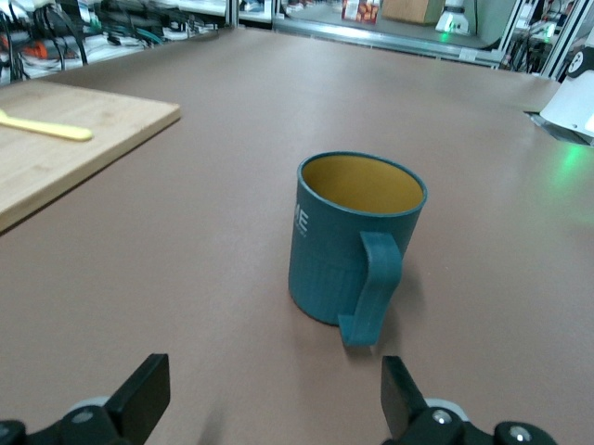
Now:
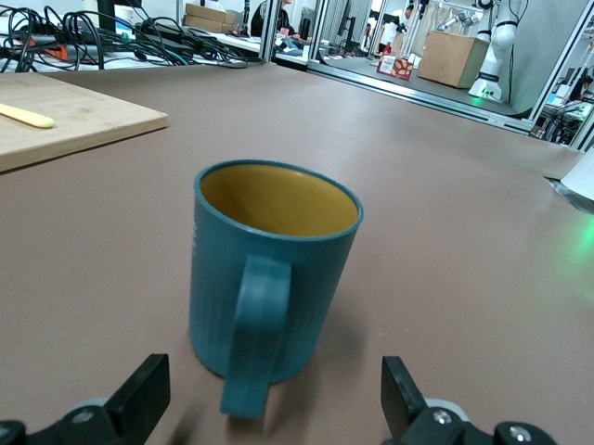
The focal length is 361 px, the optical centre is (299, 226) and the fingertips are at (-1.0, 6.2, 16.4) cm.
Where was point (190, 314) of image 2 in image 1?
[294, 282]
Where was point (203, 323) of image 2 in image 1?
[316, 286]
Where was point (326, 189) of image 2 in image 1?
[394, 171]
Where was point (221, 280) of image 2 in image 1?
[334, 252]
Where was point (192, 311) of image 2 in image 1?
[301, 280]
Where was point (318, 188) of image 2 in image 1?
[388, 171]
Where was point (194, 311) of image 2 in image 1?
[304, 280]
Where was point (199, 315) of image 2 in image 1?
[311, 282]
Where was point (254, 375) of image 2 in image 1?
[376, 312]
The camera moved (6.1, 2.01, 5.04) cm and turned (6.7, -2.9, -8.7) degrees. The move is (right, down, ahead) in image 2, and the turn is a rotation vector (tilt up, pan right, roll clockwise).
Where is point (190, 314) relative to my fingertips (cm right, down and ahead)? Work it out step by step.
In image 1: (294, 282)
Lens distortion: small
Corrected for the turn = (294, 282) rotated by (-6.7, 2.9, 8.7) degrees = (300, 326)
Disparity in x = 300 − 190 = 110 px
Pixels from centre = 300 − 299 = 1 px
Depth = (focal length × move right − pixels from centre × move ahead) / disparity = (361 × 6.1 − 1 × 5.04) / 110 = (2202.1 − 5.04) / 110 = 2197.06 / 110 = 20.0 cm
Right of the camera = (x − centre x) × depth / focal length = (190 − 299) × 20.0 / 361 = -6.0 cm
Down from the camera = (y − centre y) × depth / focal length = (314 − 226) × 20.0 / 361 = 4.9 cm
Offset = (right, down, depth) − fingertips = (-6.0, 4.9, 20.0) − (-1.0, 6.2, 16.4) = (-5.0, -1.3, 3.6) cm
Between the fingers? no
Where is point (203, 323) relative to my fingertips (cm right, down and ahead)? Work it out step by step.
In image 1: (316, 286)
Lens distortion: small
Corrected for the turn = (316, 286) rotated by (-6.7, 2.9, 8.7) degrees = (322, 334)
Disparity in x = 322 − 203 = 119 px
Pixels from centre = 322 − 299 = 23 px
Depth = (focal length × move right − pixels from centre × move ahead) / disparity = (361 × 6.1 − 23 × 5.04) / 119 = (2202.1 − 115.92) / 119 = 2086.18 / 119 = 17.5 cm
Right of the camera = (x − centre x) × depth / focal length = (203 − 299) × 17.5 / 361 = -4.7 cm
Down from the camera = (y − centre y) × depth / focal length = (323 − 226) × 17.5 / 361 = 4.7 cm
Offset = (right, down, depth) − fingertips = (-4.7, 4.7, 17.5) − (-1.0, 6.2, 16.4) = (-3.7, -1.5, 1.1) cm
Between the fingers? maybe
